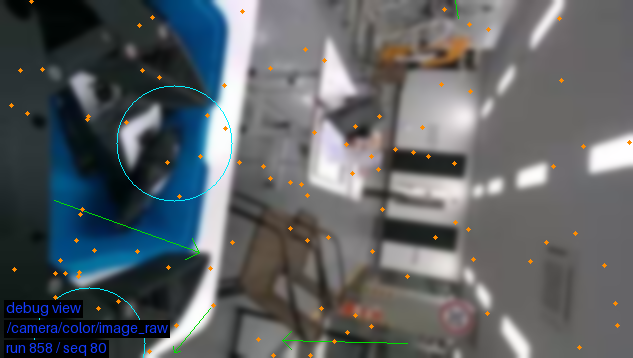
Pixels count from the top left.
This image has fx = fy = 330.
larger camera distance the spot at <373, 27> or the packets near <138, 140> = the spot at <373, 27>
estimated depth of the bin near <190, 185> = 42 centimeters
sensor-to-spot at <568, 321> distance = 332 centimeters
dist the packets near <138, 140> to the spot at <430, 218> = 906 centimeters
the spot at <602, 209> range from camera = 303 centimeters
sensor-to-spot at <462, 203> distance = 840 centimeters
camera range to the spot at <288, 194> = 295 centimeters
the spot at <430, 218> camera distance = 876 centimeters
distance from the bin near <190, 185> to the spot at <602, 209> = 385 centimeters
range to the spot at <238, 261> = 218 centimeters
